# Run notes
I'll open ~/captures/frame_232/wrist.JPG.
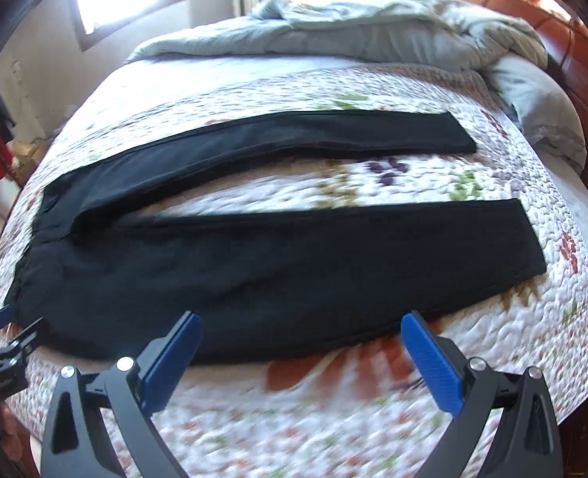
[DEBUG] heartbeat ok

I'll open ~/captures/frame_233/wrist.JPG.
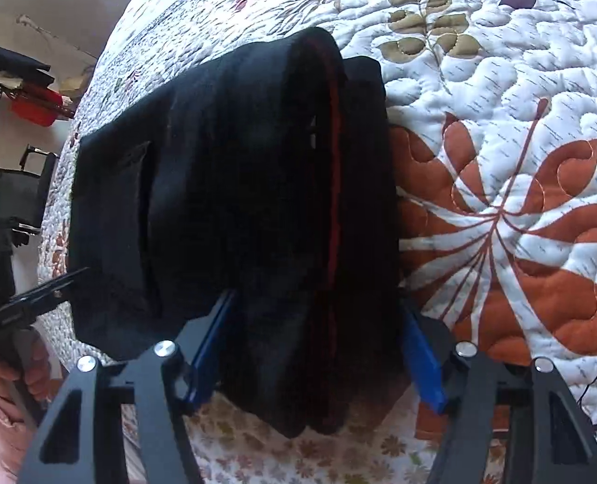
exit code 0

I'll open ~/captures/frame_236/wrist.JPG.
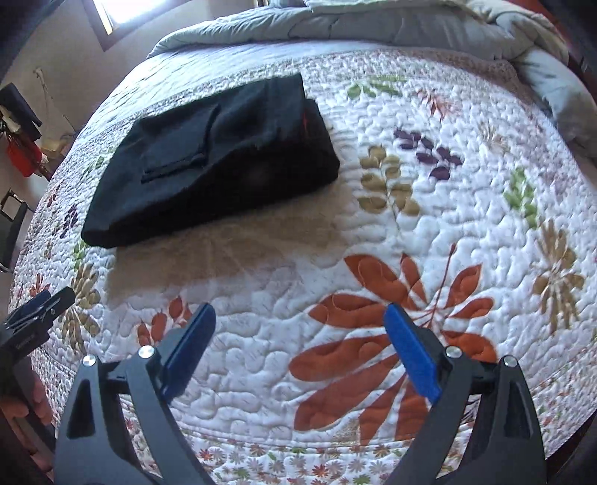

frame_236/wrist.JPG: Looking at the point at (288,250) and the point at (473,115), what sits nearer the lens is the point at (288,250).
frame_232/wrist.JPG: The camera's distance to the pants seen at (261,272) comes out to 229 mm.
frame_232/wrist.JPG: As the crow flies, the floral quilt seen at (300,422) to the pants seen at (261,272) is 146 mm.
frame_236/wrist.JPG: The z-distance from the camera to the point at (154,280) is 197 mm.
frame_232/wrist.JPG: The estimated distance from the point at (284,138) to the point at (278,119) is 70 mm.
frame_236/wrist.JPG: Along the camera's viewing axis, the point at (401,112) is 254 mm out.
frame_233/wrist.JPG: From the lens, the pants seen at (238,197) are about 110 mm away.
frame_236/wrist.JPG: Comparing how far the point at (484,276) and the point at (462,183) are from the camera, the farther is the point at (462,183).
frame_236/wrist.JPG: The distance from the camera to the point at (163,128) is 236 mm.
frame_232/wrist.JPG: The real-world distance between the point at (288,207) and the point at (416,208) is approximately 147 mm.
